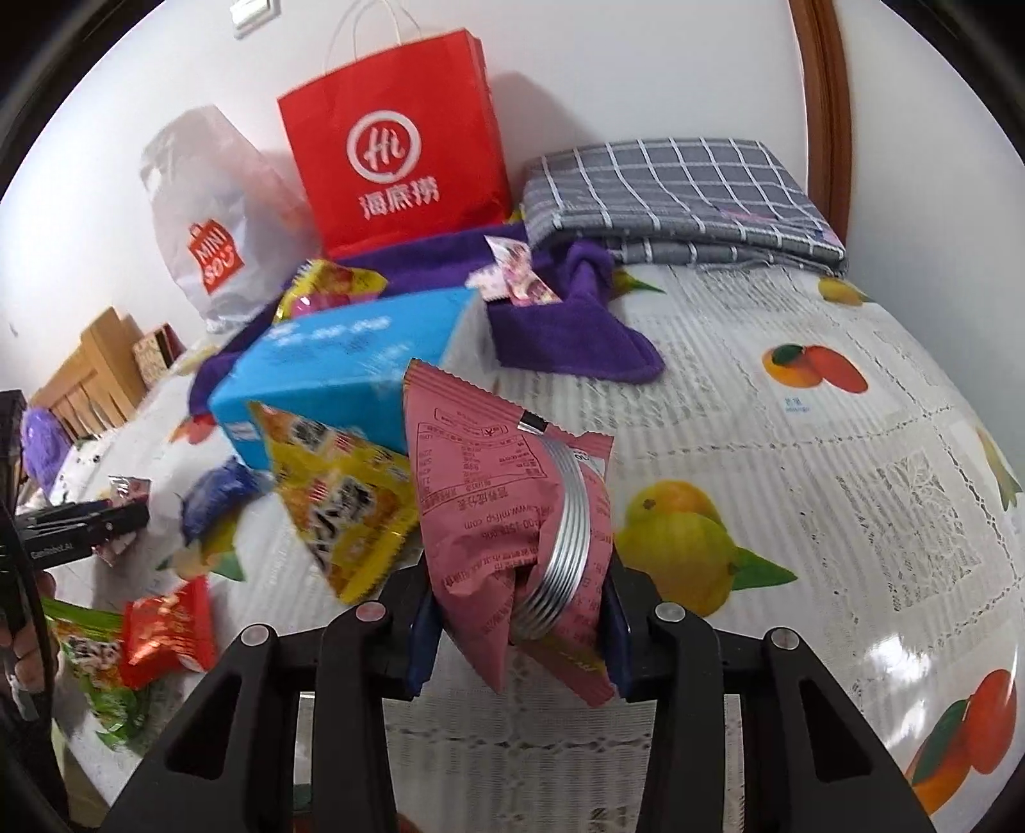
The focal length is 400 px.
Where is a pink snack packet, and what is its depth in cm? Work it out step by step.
Position in the image: (492, 498)
Edge pixels: (421, 533), (612, 531)
Span in the image = sqrt((612 - 421)^2 + (533 - 531)^2) = 191 px
Physical span ≈ 4.4 cm
Depth = focal length * physical span / span in the image = 400 * 4.4 / 191 = 9.2 cm
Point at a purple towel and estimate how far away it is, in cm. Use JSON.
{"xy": [574, 336], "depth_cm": 21.8}
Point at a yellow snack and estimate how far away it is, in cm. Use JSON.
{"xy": [346, 493], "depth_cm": 14.7}
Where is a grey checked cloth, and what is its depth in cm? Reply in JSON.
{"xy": [660, 200], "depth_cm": 32.3}
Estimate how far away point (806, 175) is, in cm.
38.0
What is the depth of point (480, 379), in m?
0.200
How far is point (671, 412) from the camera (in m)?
0.192
